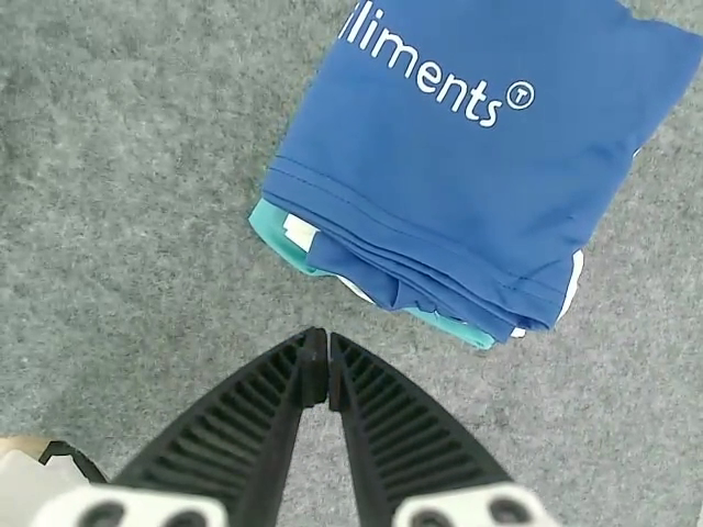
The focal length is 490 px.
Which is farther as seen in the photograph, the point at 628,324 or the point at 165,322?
the point at 628,324

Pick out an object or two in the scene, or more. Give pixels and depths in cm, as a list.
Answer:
- teal shirt (270, 223): 24.4 cm
- blue shirt (484, 164): 23.0 cm

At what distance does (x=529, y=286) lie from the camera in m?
0.223

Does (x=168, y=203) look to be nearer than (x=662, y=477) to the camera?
Yes

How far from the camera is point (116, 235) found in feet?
0.806

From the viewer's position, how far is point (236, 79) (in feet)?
0.811

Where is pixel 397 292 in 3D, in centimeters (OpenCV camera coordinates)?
(1.6, 1.3, 22.4)

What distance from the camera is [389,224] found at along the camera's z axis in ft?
0.722

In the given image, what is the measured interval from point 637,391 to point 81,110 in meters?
0.389

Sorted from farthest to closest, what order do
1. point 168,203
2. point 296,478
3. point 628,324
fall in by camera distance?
point 628,324, point 296,478, point 168,203

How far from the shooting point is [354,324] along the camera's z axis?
0.949 ft

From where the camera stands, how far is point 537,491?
35.1 centimetres

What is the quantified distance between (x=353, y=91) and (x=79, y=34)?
0.128 metres

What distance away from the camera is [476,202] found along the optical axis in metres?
0.228

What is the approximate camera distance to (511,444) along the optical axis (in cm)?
33.8

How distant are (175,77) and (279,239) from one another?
0.303ft

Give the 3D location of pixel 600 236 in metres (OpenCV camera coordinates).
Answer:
(0.156, -0.018, 0.326)

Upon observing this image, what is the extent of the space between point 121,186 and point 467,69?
174 millimetres
